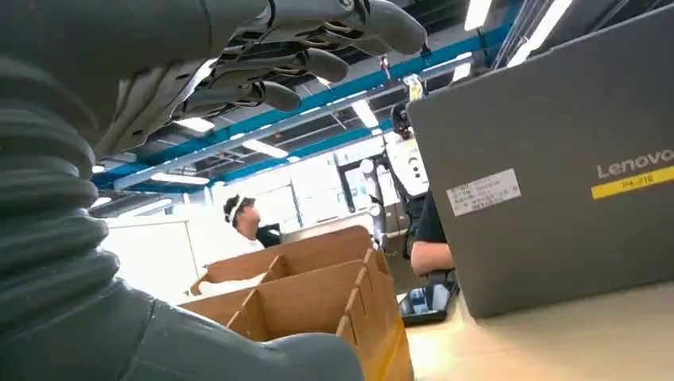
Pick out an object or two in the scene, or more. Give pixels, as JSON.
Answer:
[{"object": "box", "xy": [318, 290]}]

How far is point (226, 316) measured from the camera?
11.32 inches

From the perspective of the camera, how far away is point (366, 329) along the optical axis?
0.737ft

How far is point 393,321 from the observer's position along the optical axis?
273mm
